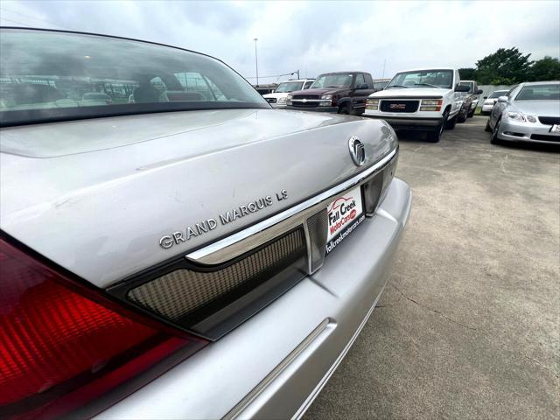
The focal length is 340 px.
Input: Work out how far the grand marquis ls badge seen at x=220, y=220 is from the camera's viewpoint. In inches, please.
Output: about 26.0 in
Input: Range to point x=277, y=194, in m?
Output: about 0.769 m
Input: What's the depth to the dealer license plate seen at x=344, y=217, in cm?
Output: about 108.6 cm
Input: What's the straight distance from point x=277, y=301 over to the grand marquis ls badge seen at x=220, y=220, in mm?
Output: about 276 mm
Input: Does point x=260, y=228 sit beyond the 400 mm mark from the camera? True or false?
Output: true
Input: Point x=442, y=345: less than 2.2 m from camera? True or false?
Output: true
